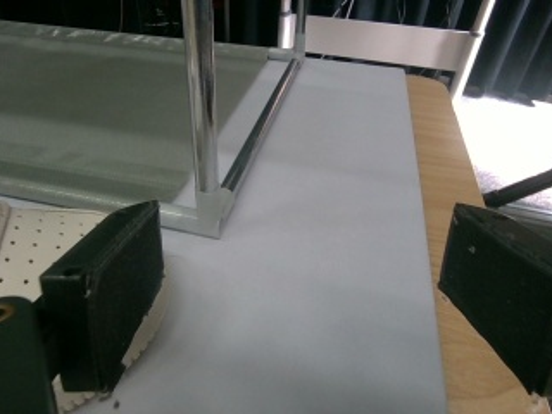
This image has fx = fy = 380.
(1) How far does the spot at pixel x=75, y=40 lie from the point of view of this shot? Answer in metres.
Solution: 0.394 metres
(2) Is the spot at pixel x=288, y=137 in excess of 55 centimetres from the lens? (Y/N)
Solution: N
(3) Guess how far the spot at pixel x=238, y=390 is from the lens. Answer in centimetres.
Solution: 12.4 centimetres
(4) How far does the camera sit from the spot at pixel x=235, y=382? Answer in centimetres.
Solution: 12.6 centimetres
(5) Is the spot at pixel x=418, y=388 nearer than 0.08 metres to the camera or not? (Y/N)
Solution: N
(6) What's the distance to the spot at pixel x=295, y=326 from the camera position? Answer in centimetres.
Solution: 14.4 centimetres
